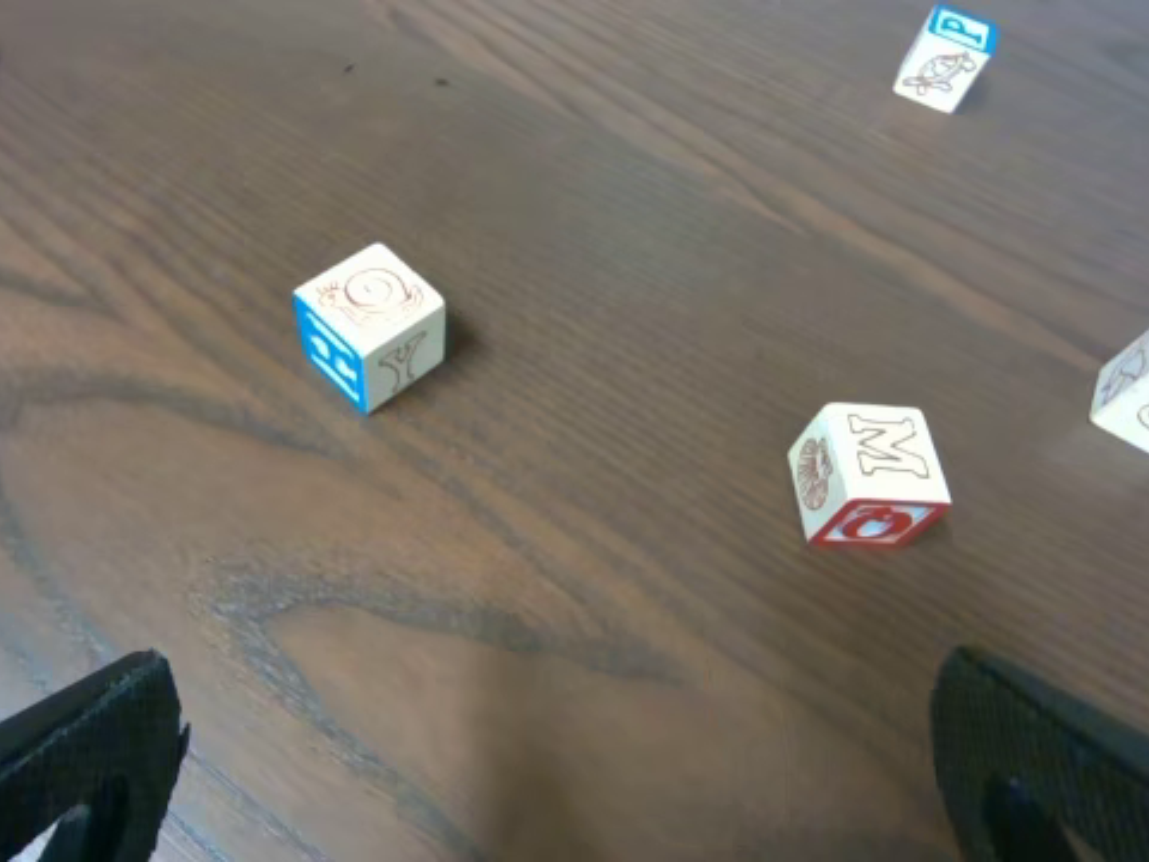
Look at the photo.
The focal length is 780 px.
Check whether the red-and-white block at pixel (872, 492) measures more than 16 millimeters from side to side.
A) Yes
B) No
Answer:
A
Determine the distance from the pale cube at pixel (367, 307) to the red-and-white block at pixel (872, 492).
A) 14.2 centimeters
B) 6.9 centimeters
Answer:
A
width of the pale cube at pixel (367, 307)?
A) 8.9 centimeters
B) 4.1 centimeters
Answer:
B
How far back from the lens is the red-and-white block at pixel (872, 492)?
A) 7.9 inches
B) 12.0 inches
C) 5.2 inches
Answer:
A
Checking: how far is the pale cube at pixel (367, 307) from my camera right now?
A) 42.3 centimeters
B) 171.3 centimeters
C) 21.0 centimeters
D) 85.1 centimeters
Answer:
C
